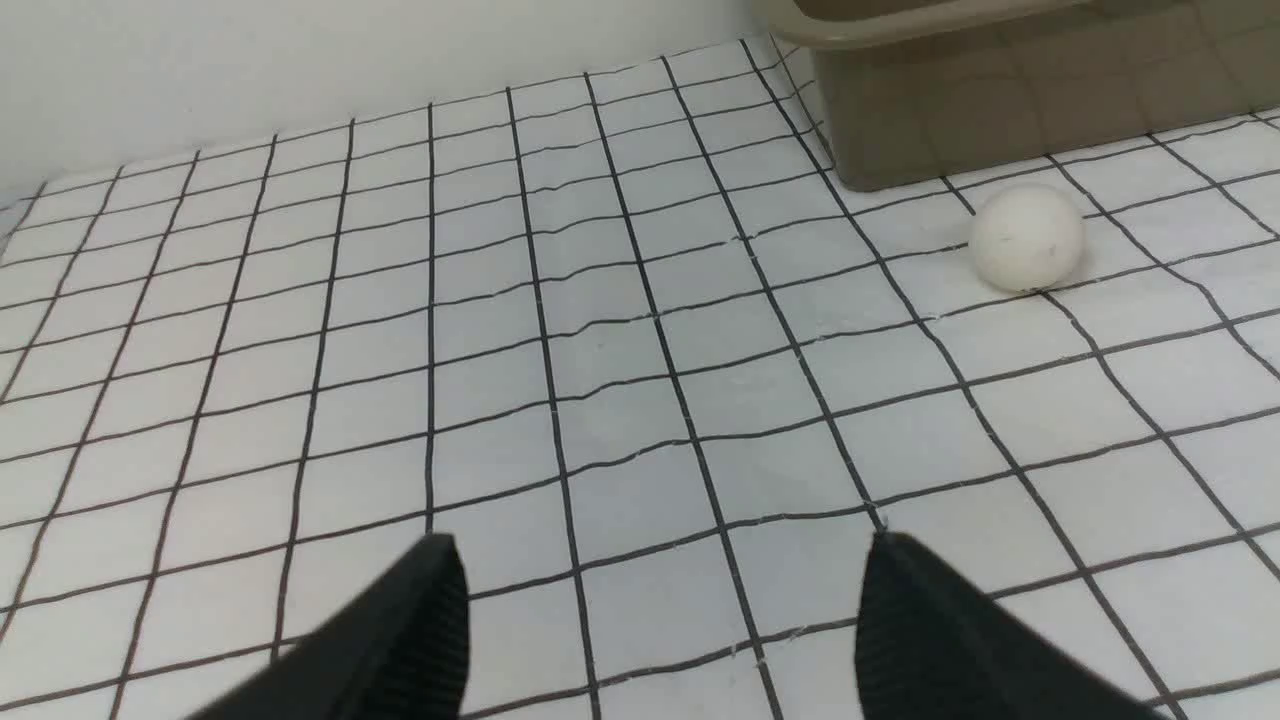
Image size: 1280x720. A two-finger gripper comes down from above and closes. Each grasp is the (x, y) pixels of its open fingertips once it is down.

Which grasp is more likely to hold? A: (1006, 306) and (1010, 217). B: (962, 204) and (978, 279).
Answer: A

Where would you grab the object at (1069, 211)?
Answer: [[988, 315], [1094, 217]]

